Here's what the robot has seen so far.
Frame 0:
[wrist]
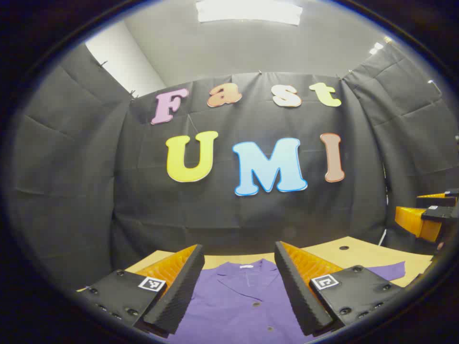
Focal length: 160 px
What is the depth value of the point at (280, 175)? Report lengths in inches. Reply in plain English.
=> The depth is 29.9 in.
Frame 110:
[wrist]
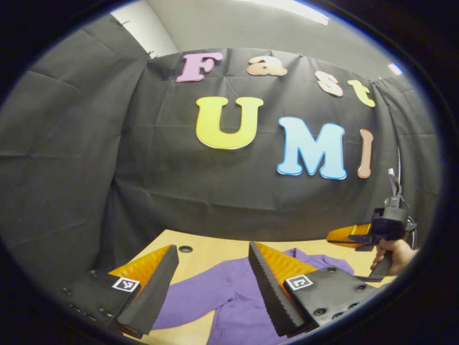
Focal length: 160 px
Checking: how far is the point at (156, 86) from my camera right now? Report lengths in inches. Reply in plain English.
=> It's roughly 30.2 in from the lens.
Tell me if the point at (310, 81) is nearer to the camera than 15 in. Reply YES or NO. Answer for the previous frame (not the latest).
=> NO
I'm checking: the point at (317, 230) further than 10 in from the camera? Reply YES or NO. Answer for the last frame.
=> YES
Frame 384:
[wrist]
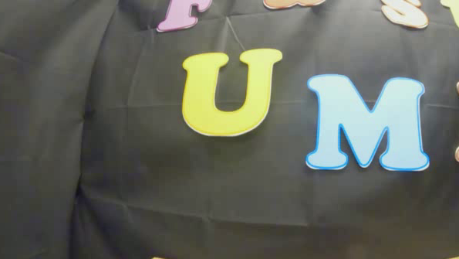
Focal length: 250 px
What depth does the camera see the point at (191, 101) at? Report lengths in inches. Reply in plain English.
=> It's 31.9 in away.
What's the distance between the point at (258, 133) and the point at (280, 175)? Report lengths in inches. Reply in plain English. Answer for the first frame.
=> The distance is about 11.8 in.
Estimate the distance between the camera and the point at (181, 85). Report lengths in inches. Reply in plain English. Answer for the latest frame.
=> Somewhere near 32.9 in.
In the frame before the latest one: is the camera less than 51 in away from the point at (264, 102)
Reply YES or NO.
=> YES
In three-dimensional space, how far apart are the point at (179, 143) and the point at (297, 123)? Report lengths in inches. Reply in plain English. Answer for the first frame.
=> Close to 28.5 in.
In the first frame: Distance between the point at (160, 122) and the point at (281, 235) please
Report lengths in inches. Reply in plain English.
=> That's roughly 44.9 in.
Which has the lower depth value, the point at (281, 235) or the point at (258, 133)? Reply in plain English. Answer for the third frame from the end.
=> That's the point at (281, 235).
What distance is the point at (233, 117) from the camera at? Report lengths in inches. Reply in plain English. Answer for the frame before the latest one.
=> Close to 28.6 in.
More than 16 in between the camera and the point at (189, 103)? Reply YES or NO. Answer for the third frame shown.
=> YES
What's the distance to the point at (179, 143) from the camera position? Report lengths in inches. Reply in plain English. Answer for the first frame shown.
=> It's 35.3 in away.
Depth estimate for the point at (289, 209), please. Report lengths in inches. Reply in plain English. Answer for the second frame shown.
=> Looks like 26.6 in.
